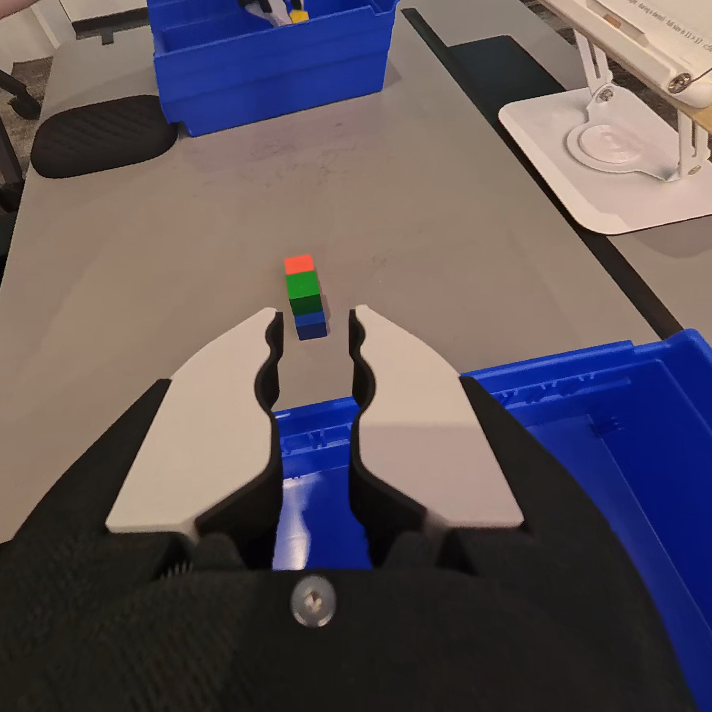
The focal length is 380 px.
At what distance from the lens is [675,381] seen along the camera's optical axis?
238 millimetres

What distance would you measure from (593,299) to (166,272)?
0.403m

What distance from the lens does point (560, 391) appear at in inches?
10.02

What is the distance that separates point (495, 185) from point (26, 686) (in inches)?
18.82

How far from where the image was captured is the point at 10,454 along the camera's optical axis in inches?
11.41

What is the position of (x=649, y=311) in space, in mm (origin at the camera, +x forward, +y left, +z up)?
(353, -247, 40)

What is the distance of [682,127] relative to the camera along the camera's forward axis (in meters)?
0.339

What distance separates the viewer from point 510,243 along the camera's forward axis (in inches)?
15.22

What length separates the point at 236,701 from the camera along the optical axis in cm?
4.3

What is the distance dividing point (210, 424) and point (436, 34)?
2.350 ft

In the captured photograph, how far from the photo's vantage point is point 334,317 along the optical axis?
0.348m

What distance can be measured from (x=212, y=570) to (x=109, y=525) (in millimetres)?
20

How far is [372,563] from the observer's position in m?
0.263

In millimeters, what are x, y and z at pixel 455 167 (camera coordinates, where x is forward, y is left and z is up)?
(435, -110, 215)

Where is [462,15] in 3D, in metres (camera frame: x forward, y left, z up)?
(0.588, -0.165, 0.537)

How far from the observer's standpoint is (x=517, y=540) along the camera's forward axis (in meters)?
0.066
